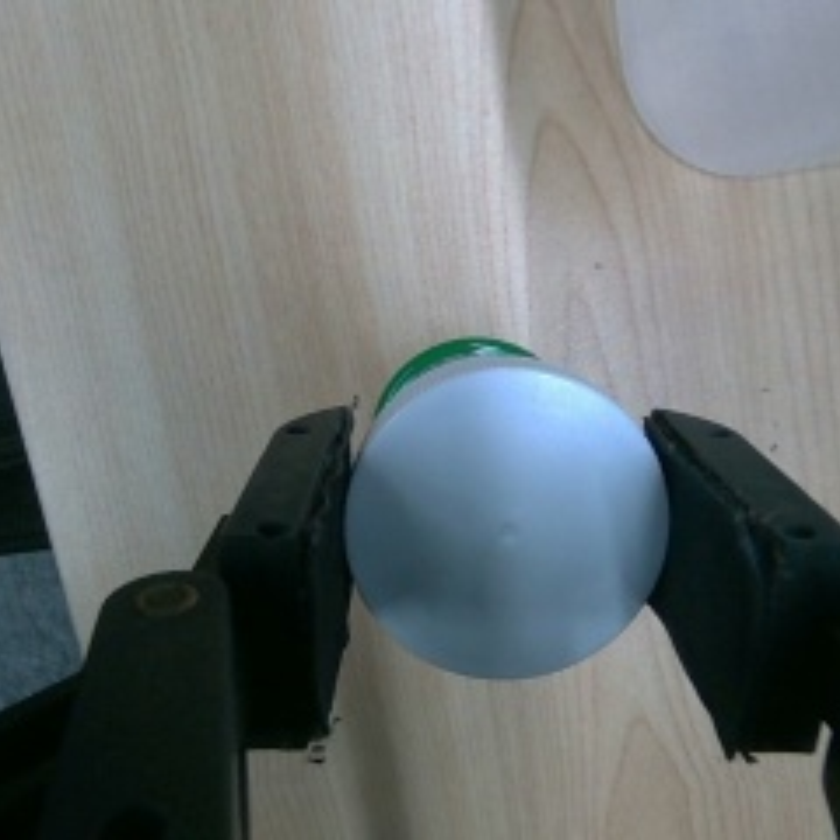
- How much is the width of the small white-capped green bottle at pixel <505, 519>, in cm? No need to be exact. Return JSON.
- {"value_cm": 4}
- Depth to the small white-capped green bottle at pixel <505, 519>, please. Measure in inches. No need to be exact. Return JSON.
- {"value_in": 3}
